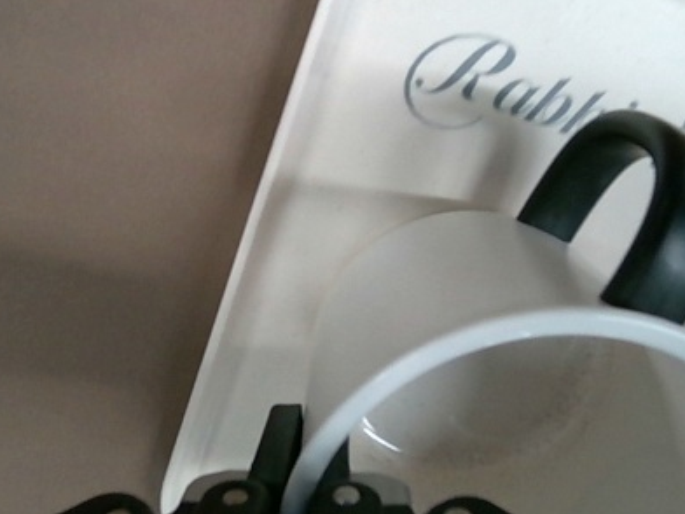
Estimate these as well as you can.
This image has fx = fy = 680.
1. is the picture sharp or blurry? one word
blurry
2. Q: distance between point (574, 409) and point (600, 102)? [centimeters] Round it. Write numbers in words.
eight centimetres
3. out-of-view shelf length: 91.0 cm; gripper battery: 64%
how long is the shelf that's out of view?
91.0 cm
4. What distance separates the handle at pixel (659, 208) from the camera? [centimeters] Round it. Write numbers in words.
eleven centimetres
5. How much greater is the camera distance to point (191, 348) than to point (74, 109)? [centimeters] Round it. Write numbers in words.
three centimetres
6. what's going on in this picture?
a white mug with a black handle is on or against a white tray-like surface with grey script lettering, with black gripper fingers at its rim and a brownish surface off to the left.
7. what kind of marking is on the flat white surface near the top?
grey cursive-style lettering
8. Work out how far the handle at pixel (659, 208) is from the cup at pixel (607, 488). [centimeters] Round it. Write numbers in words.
eight centimetres
